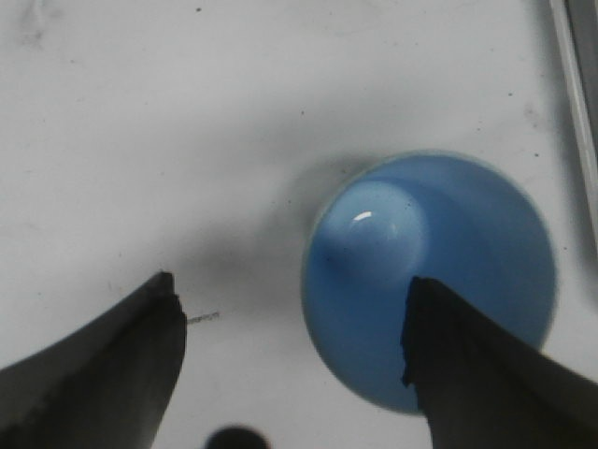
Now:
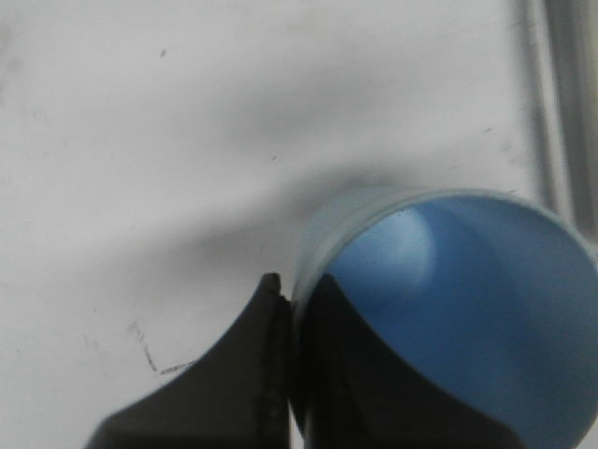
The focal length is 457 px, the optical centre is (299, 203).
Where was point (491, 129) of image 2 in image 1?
[515, 94]
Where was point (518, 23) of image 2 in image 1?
out of view
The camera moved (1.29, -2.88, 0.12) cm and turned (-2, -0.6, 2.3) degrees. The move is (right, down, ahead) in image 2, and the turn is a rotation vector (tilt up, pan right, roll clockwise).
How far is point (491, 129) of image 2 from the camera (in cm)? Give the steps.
Same point in image 1: (515, 94)
Lens distortion: small
Corrected for the turn = (515, 94) rotated by (2, 0.6, -2.3) degrees = (518, 68)
Disparity in y = 68 − 129 = -61 px
Pixels from centre = 68 − 203 = -135 px
Depth = (focal length × move down − pixels from centre × move ahead) ÷ disparity = (457 × (-2.88) − (-135) × 0.12) ÷ (-61) = (-1316.16 − (-16.2)) ÷ (-61) = -1299.96 ÷ (-61) = 21.3 cm
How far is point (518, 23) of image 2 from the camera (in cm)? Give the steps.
Same point in image 1: out of view, so can't triangulate
Depth ≈ 19.4 cm
